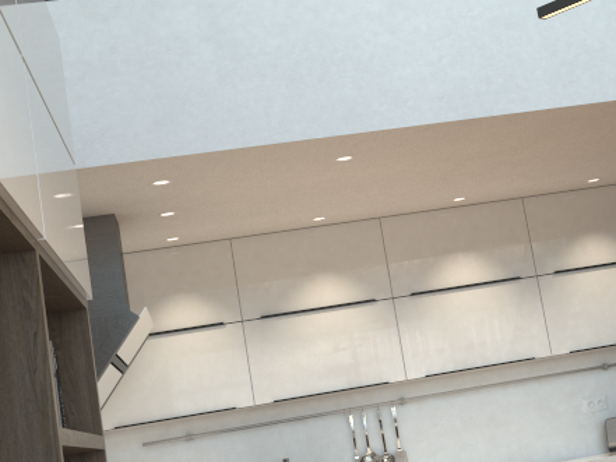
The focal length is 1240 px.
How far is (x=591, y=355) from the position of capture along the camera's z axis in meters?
7.40

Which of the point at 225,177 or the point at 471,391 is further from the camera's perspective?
the point at 471,391

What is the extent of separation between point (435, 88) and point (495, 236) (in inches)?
87.2

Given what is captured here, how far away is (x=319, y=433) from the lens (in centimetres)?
721

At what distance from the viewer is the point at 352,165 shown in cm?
565

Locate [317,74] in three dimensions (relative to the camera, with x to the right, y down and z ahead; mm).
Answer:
(42, -642, 5092)

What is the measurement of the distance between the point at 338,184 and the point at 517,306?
1.64 m

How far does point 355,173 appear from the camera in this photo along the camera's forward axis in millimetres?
5844

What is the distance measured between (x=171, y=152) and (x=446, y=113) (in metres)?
1.13

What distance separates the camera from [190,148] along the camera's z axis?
5.00m

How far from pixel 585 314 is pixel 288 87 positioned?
9.41 feet

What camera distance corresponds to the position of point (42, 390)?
251 cm

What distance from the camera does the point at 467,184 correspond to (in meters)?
6.56

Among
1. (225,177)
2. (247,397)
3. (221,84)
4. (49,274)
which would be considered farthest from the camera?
(247,397)

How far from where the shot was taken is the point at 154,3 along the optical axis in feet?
16.7

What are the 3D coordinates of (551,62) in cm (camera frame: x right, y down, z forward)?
(103, -72, 518)

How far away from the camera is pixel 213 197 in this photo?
5883 mm

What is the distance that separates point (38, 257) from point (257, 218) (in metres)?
4.02

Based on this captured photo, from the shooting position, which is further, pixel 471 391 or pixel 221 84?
pixel 471 391

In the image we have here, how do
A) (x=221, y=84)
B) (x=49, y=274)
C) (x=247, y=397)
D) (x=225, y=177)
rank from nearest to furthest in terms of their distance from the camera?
1. (x=49, y=274)
2. (x=221, y=84)
3. (x=225, y=177)
4. (x=247, y=397)

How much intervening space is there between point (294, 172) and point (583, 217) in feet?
7.69

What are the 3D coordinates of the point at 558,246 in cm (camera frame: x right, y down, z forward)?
(147, 9, 718)

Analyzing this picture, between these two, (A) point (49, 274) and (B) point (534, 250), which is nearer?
(A) point (49, 274)
